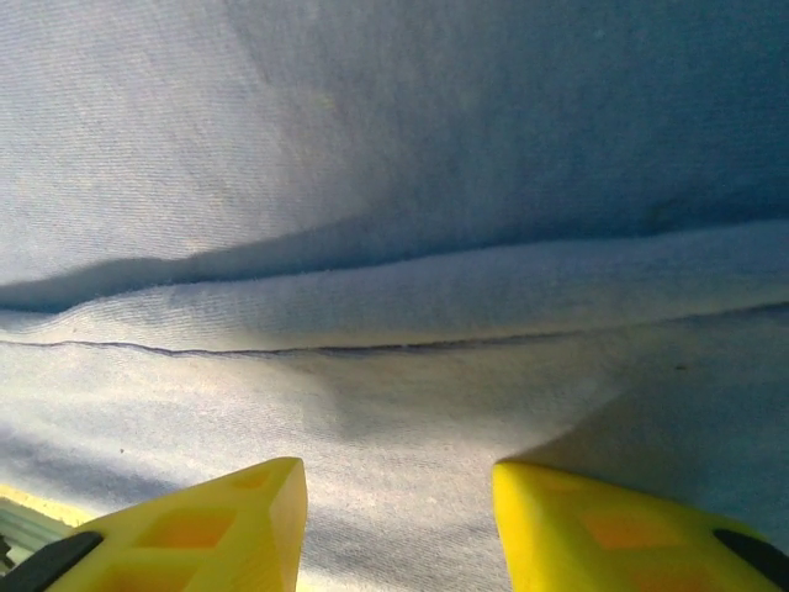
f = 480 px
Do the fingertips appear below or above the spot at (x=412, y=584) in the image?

above

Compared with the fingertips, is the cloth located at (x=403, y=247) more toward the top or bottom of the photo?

top

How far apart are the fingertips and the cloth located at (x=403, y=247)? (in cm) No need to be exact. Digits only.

5

